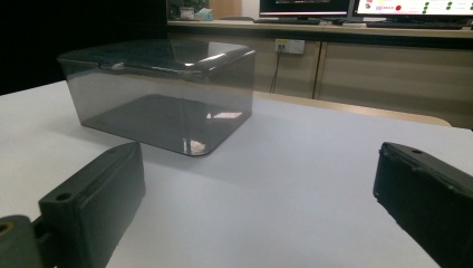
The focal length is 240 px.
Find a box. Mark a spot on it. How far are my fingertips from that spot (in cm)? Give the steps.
Where the fingertips would meet: pixel (255, 147), depth: about 11.2 cm
Box: pixel (158, 93), depth: about 26.2 cm
Forward = object depth - fingertip depth = 26.2 - 11.2 = 15.0 cm
Right of the fingertips: about -9.2 cm
Down from the fingertips: about -5.0 cm
Straight-line distance = sqrt(forward^2 + right^2 + down^2) = sqrt(15.0^2 + (-9.2)^2 + (-5.0)^2) = 18.3 cm
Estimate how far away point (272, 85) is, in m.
1.59
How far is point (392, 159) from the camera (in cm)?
7.9
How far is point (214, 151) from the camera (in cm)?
29.6
